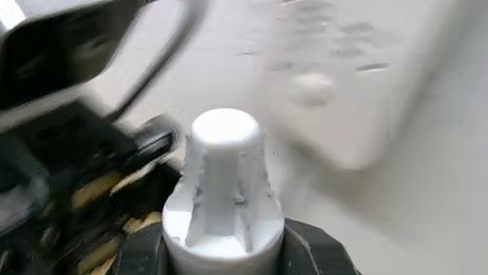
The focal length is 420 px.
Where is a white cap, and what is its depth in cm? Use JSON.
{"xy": [222, 216], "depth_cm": 8.2}
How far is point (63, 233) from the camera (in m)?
0.15
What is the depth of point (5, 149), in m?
0.14
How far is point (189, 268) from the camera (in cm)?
8.5
